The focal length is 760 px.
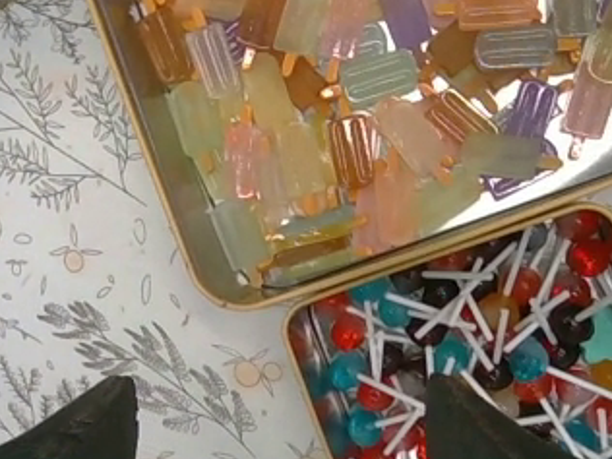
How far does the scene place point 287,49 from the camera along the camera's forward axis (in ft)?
0.939

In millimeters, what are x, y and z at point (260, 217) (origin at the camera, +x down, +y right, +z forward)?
(-4, -18, 293)

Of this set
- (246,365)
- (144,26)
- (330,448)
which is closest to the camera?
(330,448)

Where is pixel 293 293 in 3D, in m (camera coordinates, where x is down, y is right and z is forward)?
(0.021, -0.004, 0.249)

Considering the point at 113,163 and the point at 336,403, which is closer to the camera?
the point at 336,403

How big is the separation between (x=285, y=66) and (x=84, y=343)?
0.147m

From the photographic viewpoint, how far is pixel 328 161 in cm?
28.7

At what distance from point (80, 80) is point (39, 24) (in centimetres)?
2.9

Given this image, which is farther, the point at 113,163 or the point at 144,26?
the point at 113,163

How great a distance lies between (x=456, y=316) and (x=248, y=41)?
0.126 meters

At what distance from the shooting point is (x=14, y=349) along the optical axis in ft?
1.095

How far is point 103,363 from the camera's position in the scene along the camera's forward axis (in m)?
0.326

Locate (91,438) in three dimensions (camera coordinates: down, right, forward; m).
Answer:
(0.032, -0.032, 0.112)

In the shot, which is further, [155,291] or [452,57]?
[155,291]

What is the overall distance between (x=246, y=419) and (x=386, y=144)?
5.02 inches

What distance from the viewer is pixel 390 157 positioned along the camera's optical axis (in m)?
0.282

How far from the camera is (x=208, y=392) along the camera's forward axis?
31.8 centimetres

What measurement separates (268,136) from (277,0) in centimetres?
4.9

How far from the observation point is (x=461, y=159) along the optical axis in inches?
10.89

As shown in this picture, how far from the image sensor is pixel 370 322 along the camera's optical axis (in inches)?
11.09

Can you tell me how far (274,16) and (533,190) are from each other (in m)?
0.113

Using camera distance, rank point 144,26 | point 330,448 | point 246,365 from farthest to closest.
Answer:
point 246,365 → point 144,26 → point 330,448

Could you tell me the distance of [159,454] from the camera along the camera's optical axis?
0.324 m
